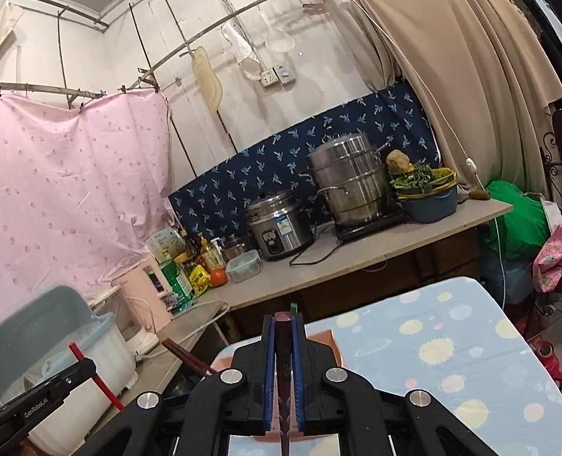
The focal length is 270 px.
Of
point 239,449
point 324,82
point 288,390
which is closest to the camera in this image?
point 288,390

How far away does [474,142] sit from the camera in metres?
0.976

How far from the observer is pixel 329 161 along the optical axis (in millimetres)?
950

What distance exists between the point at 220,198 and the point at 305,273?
0.754m

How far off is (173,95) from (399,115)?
4.172 ft

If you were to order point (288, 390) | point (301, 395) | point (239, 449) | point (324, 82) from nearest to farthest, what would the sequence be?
point (301, 395) < point (288, 390) < point (239, 449) < point (324, 82)

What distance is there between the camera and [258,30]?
125.3 cm

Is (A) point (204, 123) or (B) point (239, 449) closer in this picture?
(B) point (239, 449)

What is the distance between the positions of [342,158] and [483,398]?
84.4cm

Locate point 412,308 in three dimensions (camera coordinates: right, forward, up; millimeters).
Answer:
(278, 502, -163)

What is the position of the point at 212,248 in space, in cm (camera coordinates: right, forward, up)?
(-34.3, 131.7, -9.9)

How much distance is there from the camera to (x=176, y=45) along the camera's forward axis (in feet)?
4.372

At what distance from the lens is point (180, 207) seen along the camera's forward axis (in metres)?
1.483

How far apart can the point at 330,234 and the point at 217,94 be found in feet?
2.750

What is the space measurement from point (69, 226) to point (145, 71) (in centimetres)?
105.8

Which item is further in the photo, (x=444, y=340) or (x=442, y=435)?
(x=444, y=340)

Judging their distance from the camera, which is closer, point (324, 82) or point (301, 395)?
point (301, 395)

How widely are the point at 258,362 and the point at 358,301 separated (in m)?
0.899

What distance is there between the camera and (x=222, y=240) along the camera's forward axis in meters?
1.480

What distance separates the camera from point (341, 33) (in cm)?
116.2

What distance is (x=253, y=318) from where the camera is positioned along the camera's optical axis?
3.300ft

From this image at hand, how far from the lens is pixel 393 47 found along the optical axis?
0.968m

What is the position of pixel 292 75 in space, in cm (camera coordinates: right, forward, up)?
(5.8, 129.4, 83.2)
